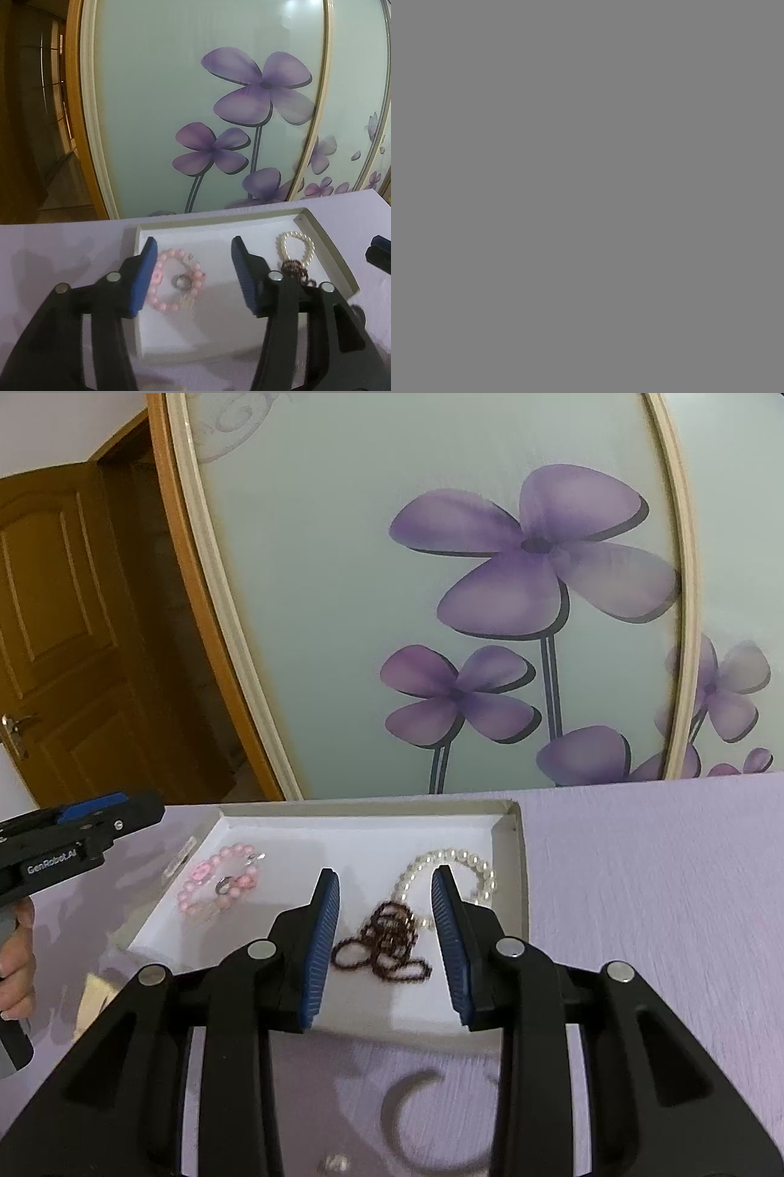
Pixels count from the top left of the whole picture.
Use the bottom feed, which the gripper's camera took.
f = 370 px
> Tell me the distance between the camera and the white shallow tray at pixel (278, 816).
~0.345 m
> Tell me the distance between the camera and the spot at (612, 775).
~0.653 m
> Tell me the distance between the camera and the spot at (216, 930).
~0.255 m
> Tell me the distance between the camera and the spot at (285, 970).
~0.076 m
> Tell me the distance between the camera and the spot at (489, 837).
~0.283 m
